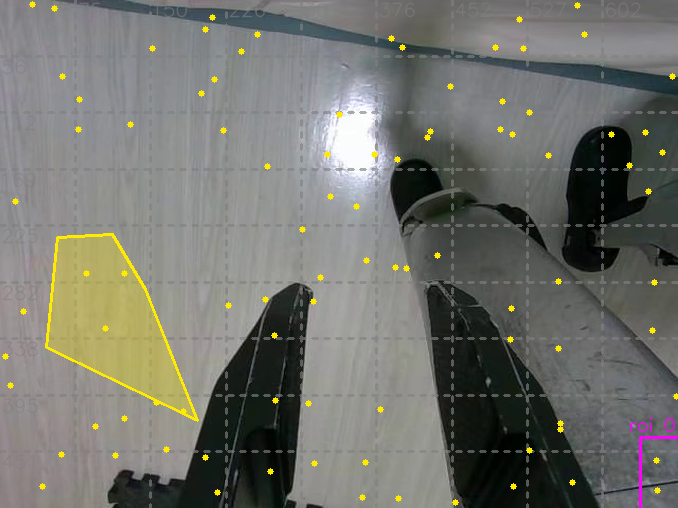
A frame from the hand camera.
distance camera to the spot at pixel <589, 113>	0.577 m.
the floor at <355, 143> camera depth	0.611 m.
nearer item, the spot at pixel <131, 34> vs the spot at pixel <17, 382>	The spot at pixel <131, 34>.
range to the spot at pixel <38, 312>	0.738 m.
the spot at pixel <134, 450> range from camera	0.811 m.
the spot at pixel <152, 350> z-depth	0.736 m.
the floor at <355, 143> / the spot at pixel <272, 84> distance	0.139 m.
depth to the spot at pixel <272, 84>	0.598 m.
